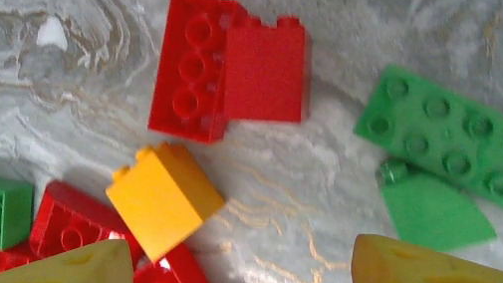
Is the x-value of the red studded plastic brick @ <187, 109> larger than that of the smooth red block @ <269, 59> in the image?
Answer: no
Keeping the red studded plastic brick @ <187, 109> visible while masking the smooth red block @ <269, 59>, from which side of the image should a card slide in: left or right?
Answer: right
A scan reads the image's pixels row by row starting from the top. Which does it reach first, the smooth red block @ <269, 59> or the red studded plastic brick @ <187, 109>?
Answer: the smooth red block
